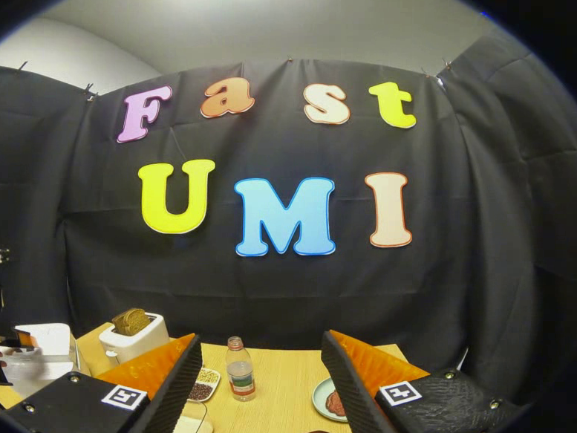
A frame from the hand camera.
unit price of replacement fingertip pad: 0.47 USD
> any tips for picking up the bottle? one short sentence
Grip it gently around the body and keep it upright, since it looks like thin clear plastic.
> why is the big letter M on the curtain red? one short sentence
It isn't red, the M is blue.
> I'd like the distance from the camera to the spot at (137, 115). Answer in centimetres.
About 83.2cm.
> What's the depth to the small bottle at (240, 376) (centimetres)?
About 38.1cm.
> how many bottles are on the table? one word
One
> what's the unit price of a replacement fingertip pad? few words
0.47 USD each
